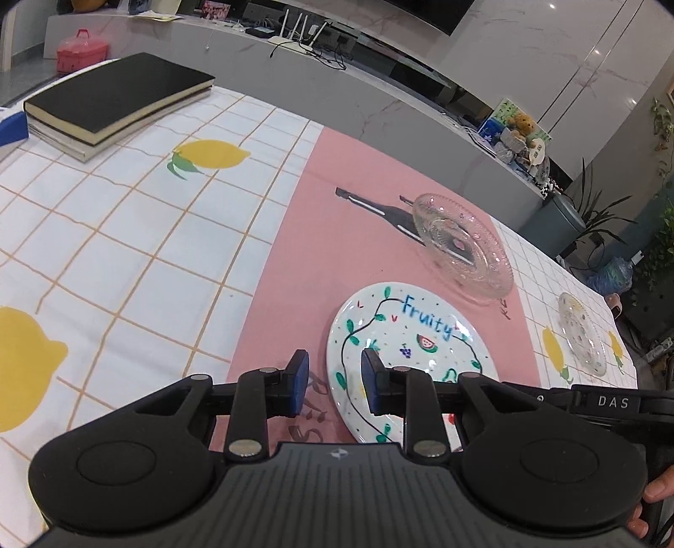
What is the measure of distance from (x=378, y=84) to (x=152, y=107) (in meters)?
1.237

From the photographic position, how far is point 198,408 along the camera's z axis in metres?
0.074

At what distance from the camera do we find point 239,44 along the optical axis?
1.006m

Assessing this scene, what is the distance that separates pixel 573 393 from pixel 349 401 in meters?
0.141

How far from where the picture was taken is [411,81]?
1.335 m

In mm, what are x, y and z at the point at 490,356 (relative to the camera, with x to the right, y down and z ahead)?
(125, 61, 232)

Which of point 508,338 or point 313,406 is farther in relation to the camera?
point 508,338

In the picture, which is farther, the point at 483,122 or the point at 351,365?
the point at 483,122

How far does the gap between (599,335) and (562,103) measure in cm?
149.4

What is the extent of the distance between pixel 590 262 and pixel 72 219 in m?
2.797

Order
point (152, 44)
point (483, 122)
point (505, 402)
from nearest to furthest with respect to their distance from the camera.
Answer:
point (505, 402) < point (152, 44) < point (483, 122)

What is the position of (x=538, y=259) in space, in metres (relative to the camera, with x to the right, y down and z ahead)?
(0.351, -0.041, 0.467)

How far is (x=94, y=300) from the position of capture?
0.452 feet

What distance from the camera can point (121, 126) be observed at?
206 millimetres

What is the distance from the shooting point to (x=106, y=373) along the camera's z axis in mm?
121

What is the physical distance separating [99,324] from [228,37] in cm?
140.8

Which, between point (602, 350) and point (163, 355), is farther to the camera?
point (602, 350)

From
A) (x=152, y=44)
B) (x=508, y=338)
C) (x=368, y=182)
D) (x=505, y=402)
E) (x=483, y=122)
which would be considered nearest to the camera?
(x=505, y=402)

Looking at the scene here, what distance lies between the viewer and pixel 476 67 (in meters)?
1.169

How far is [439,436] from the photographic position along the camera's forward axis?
64 millimetres

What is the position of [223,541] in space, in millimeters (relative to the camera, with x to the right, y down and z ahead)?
(-18, 40, 34)

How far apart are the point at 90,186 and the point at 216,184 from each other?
10.7cm

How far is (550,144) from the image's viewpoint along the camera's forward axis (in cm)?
136.8
